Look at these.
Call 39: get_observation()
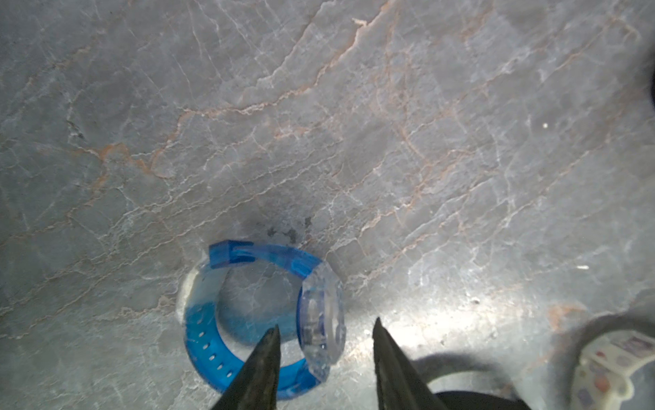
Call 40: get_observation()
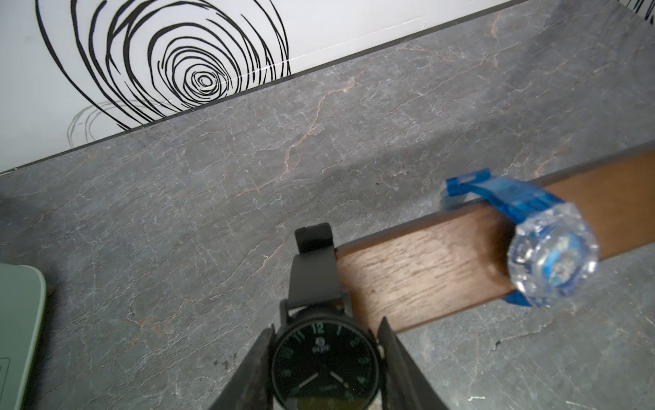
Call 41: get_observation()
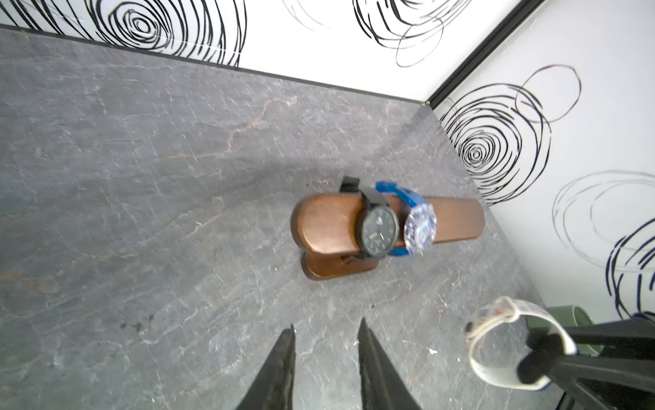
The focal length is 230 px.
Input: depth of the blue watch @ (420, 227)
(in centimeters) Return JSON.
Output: {"estimate_cm": 20.4}
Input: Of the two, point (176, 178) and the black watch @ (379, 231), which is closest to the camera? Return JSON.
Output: {"estimate": "black watch @ (379, 231)"}
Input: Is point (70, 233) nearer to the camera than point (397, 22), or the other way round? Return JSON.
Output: {"estimate": "point (70, 233)"}
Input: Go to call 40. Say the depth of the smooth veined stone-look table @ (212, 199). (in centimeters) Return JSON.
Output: {"estimate_cm": 31.4}
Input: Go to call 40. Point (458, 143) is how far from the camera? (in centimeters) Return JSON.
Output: {"estimate_cm": 32.0}
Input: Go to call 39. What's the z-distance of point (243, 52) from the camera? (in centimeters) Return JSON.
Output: {"estimate_cm": 12.1}
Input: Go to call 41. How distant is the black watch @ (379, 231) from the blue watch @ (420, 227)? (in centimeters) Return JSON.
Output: {"estimate_cm": 4.2}
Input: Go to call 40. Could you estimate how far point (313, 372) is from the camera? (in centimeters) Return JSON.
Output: {"estimate_cm": 8.0}
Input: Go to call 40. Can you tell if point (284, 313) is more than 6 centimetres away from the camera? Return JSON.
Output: {"estimate": true}
